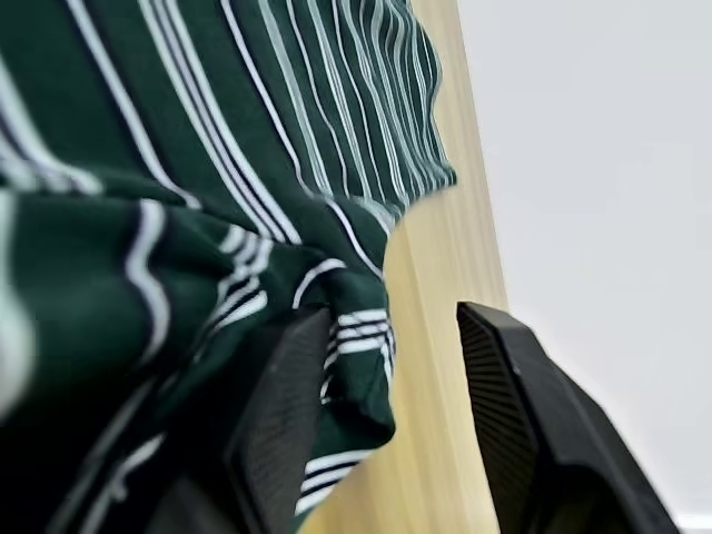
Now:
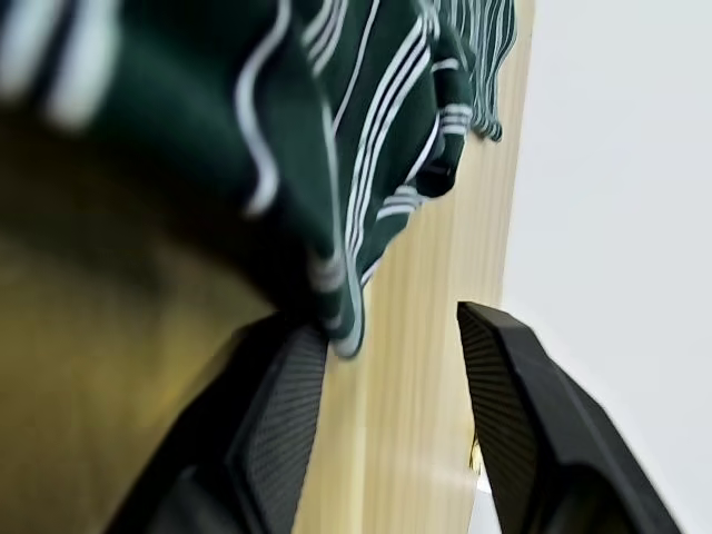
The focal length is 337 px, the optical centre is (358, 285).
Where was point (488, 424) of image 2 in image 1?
on the gripper
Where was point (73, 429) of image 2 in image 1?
out of view
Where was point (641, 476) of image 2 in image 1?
on the gripper
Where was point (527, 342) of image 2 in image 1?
on the gripper
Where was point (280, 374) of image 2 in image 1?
on the gripper
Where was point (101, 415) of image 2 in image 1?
out of view
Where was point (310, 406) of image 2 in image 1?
on the gripper
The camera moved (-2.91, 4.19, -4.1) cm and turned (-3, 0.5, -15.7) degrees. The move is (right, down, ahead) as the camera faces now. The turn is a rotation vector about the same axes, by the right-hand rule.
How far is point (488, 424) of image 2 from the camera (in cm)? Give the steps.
Same point in image 1: it moves with the camera, so can't triangulate
Depth by eye: about 7.2 cm
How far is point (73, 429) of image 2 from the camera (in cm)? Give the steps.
Same point in image 1: out of view, so can't triangulate
Depth by eye: about 6.0 cm
